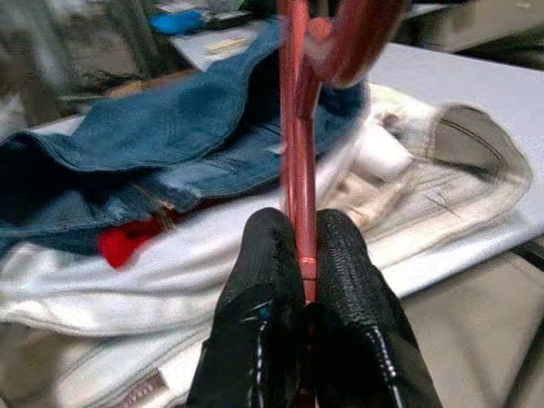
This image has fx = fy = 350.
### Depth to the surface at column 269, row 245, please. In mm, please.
74 mm.

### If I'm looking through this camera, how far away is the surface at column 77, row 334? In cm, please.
19.5 cm.

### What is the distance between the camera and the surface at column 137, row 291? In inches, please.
8.5 in.

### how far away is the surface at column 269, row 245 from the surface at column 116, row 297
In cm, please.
17.4 cm.

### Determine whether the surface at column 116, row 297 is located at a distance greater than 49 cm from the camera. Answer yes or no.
No.

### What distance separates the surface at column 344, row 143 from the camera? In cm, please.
27.7 cm.

